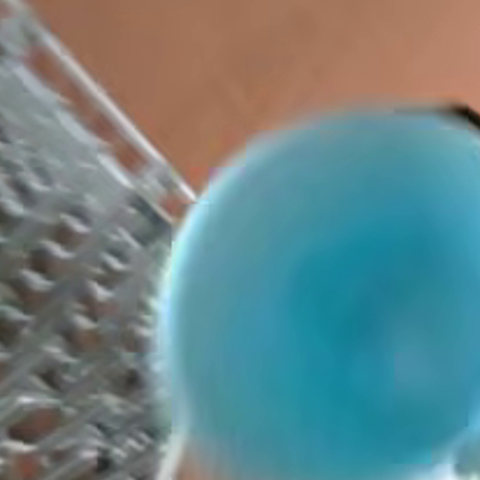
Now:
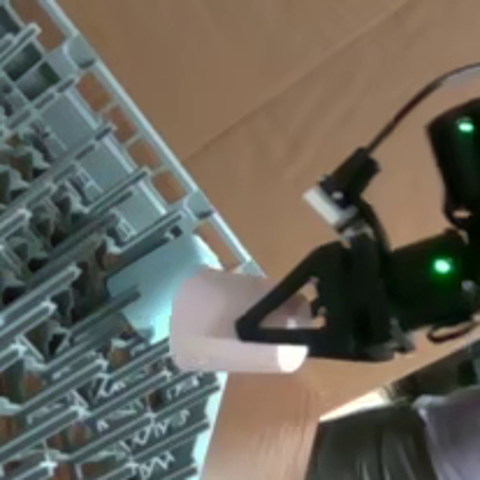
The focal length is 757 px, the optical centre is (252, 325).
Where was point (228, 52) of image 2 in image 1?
[187, 12]
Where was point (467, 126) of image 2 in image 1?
moved
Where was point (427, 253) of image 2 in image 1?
moved
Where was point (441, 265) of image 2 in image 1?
moved
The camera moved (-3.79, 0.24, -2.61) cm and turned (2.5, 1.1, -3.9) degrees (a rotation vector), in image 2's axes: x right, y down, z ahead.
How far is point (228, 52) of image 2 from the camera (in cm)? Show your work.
Same point in image 1: (187, 12)
Lens distortion: small
Without the rotation = (187, 12) rotated by (-2.5, -1.1, 3.9) degrees = (194, 45)
Parallax in x = 194 - 228 = -34 px
Pixels from centre = 194 - 252 = -58 px
Depth = (focal length * move right - pixels from centre * move ahead) / parallax = (757 * (-3.79) - (-58) * (-2.61)) / (-34) = (-2869.03 - 151.38) / (-34) = -3020.41 / (-34) = 88.8 cm
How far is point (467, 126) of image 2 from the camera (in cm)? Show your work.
Same point in image 1: it moved, so can't triangulate
Estimated depth ≈ 46.9 cm
